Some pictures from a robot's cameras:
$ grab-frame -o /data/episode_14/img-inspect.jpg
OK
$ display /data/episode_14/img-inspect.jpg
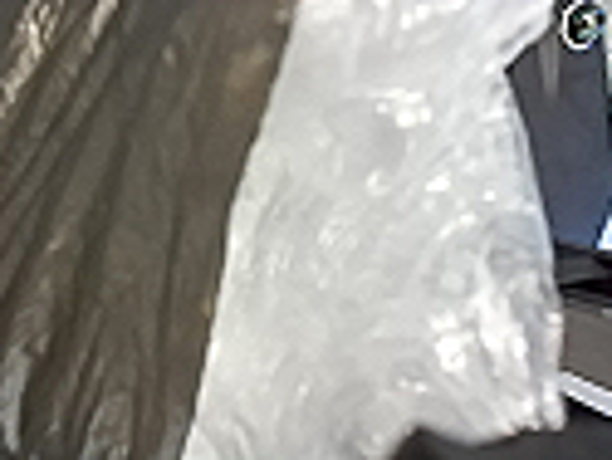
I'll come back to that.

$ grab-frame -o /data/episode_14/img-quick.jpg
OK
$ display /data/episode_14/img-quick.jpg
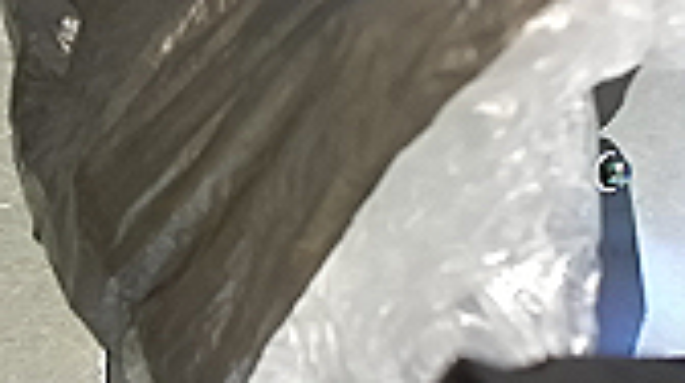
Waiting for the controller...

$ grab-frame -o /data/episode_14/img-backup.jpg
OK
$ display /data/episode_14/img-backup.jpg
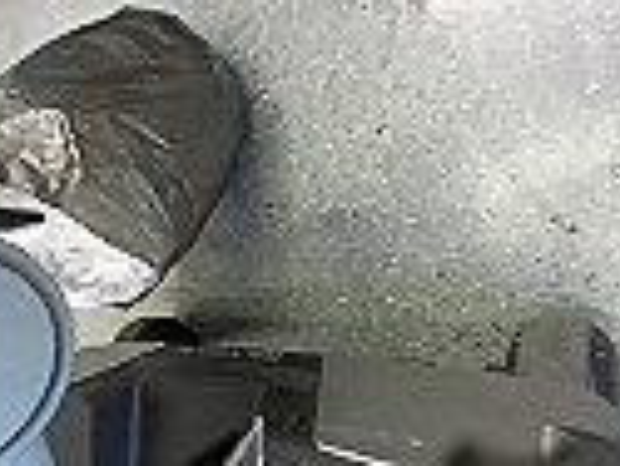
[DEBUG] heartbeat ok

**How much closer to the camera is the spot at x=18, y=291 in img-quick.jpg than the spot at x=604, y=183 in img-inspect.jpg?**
11.3 cm.

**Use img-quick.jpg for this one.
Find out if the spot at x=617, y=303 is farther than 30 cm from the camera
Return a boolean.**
True

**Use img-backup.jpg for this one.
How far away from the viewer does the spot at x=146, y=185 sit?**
Approx. 44.6 cm.

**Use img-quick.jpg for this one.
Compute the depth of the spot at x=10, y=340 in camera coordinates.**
Approx. 54.7 cm.

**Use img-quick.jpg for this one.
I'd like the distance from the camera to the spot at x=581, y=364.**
Approx. 7.0 cm.

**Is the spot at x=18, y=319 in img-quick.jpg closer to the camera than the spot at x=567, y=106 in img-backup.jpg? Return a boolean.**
False

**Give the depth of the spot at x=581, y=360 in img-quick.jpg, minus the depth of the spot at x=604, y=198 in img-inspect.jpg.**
-50.2 cm.

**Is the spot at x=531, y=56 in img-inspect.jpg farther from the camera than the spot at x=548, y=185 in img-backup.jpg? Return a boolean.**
True

